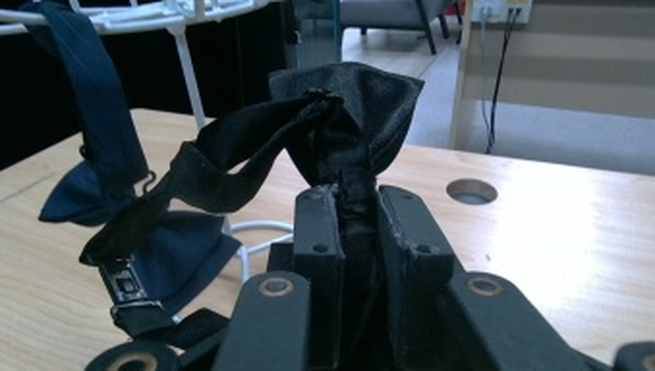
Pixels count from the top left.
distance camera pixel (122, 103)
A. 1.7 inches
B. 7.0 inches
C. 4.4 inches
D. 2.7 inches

B.

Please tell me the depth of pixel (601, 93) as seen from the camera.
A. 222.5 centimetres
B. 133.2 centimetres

B.

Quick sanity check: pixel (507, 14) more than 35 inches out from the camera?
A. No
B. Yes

B.

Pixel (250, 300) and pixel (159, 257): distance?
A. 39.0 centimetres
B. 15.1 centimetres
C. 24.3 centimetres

B.

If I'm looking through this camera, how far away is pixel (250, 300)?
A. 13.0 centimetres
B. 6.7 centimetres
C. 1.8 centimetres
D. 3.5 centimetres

B.

